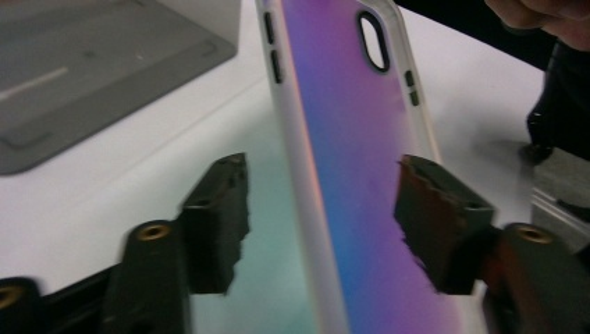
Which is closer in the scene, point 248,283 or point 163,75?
point 248,283

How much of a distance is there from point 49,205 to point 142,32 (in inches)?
7.85

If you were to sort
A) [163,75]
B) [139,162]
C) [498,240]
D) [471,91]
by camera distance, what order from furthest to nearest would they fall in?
[471,91]
[163,75]
[139,162]
[498,240]

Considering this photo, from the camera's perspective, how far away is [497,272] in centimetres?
6.8

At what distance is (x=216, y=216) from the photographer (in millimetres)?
71

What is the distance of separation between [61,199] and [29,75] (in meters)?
0.127

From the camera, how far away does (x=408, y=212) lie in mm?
95

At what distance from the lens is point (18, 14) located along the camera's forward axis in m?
0.280

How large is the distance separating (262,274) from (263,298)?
0.013 metres

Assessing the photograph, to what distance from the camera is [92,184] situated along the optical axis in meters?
0.190

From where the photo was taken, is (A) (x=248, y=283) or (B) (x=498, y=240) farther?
(A) (x=248, y=283)

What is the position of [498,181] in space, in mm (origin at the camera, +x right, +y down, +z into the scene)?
(179, 12, 264)

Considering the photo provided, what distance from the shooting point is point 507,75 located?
387 millimetres

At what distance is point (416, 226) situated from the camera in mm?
91

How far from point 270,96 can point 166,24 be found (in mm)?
148

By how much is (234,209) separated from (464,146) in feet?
0.885

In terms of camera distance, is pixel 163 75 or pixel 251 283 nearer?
pixel 251 283

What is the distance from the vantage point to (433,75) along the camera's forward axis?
1.158 ft

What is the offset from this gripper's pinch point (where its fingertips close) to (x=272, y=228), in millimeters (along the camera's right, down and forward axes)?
(-25, 32, 82)

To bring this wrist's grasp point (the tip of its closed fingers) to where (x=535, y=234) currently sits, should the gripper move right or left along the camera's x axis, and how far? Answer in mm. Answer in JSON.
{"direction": "right", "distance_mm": 45}

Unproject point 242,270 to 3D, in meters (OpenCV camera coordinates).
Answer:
(-0.030, 0.060, 0.176)

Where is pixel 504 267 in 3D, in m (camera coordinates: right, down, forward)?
(0.045, 0.022, 0.065)

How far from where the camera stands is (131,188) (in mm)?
193

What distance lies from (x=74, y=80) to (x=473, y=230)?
0.960 feet

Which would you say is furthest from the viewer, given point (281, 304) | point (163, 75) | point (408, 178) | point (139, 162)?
point (163, 75)

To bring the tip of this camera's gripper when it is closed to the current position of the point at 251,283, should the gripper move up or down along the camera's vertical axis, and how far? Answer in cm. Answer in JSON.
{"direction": "down", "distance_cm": 5.9}

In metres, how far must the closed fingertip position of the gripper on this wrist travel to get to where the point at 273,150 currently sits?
0.127
